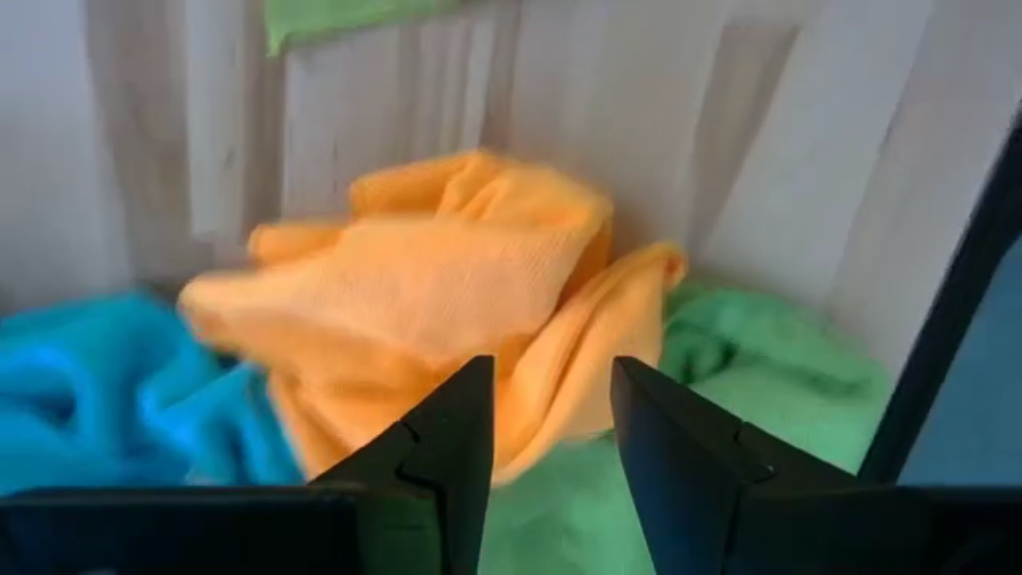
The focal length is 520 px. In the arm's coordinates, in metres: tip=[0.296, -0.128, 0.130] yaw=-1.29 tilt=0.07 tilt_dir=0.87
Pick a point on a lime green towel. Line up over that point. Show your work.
Lime green towel: at (757, 356)
Going straight down, the gripper lands at: (552, 282)
Offset right in the picture ≈ 0.096 m
Offset up in the picture ≈ -0.046 m
Picture right, in the arm's axes = (cos(yaw), sin(yaw)) = (cos(-1.29), sin(-1.29)) = (0.277, -0.961)
Picture up, in the arm's axes = (-sin(yaw), cos(yaw)) = (0.961, 0.277)
Move = offset right × picture right + offset up × picture up = 0.096 × (0.277, -0.961) + (-0.046) × (0.961, 0.277) = (-0.018, -0.105) m
New position = tip + move = (0.296, -0.128) + (-0.018, -0.105) = (0.278, -0.233) m
Length of the move = √((-0.018)² + (-0.105)²) = 0.107 m
Already lined up (within 0.02 m)? 0.107 ≥ 0.02, so no
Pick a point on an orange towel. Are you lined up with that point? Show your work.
Orange towel: at (459, 273)
Going straight down, the gripper lands at: (552, 282)
Offset right in the picture ≈ -0.033 m
Offset up in the picture ≈ 0.003 m
Picture right, in the arm's axes = (cos(yaw), sin(yaw)) = (cos(-1.29), sin(-1.29)) = (0.277, -0.961)
Picture up, in the arm's axes = (-sin(yaw), cos(yaw)) = (0.961, 0.277)
Move = offset right × picture right + offset up × picture up = -0.033 × (0.277, -0.961) + 0.003 × (0.961, 0.277) = (-0.006, 0.033) m
New position = tip + move = (0.296, -0.128) + (-0.006, 0.033) = (0.290, -0.095) m
Length of the move = √((-0.006)² + 0.033²) = 0.034 m
Lined up (within 0.02 m)? 0.034 ≥ 0.02, so no
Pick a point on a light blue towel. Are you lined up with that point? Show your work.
Light blue towel: at (130, 412)
Going straight down, the gripper lands at: (552, 282)
Offset right in the picture ≈ -0.202 m
Offset up in the picture ≈ -0.076 m
Picture right, in the arm's axes = (cos(yaw), sin(yaw)) = (cos(-1.29), sin(-1.29)) = (0.277, -0.961)
Picture up, in the arm's axes = (-sin(yaw), cos(yaw)) = (0.961, 0.277)
Move = offset right × picture right + offset up × picture up = -0.202 × (0.277, -0.961) + (-0.076) × (0.961, 0.277) = (-0.129, 0.173) m
New position = tip + move = (0.296, -0.128) + (-0.129, 0.173) = (0.167, 0.045) m
Length of the move = √((-0.129)² + 0.173²) = 0.216 m
Lined up (within 0.02 m)? 0.216 ≥ 0.02, so no
